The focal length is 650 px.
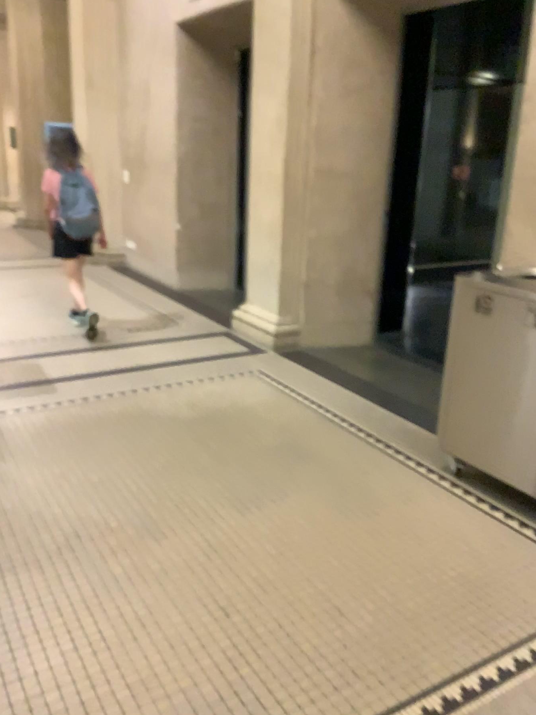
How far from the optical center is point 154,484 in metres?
3.05

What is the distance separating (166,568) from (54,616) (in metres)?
0.43

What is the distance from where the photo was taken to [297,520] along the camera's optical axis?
2788 millimetres

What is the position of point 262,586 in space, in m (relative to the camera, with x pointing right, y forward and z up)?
(-0.02, 2.37, -0.83)

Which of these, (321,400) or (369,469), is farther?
(321,400)

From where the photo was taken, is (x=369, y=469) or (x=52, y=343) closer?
(x=369, y=469)

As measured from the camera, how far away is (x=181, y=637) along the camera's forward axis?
2.11 metres

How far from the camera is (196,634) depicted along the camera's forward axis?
2.13 m

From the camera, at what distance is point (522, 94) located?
318 centimetres

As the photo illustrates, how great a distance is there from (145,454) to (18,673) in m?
1.47

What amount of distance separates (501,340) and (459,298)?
297 mm

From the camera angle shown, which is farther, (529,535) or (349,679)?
(529,535)

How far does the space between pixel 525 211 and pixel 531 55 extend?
75 centimetres

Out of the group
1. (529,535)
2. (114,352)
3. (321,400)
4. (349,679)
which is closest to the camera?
(349,679)

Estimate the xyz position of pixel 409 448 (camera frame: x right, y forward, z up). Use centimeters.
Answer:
(76, 351, -49)

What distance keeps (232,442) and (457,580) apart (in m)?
1.46

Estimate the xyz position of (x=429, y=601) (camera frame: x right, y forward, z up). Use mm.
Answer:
(576, 2319, -867)

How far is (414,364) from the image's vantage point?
4977mm

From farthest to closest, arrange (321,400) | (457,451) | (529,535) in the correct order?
(321,400), (457,451), (529,535)

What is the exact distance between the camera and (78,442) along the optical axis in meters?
3.45

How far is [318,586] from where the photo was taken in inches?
93.7

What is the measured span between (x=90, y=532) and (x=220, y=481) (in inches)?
26.5

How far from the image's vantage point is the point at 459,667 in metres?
2.00
